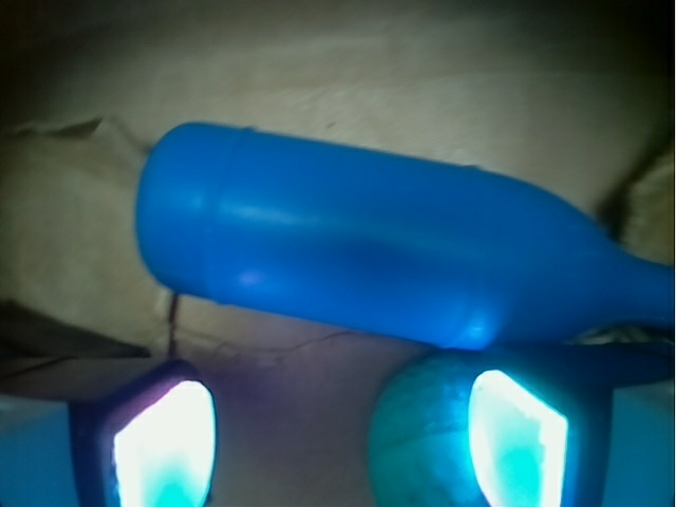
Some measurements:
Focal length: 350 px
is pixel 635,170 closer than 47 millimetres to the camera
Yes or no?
no
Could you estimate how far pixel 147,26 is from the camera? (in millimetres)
It's about 81 millimetres away.
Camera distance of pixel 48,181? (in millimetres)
It's 88 millimetres away.
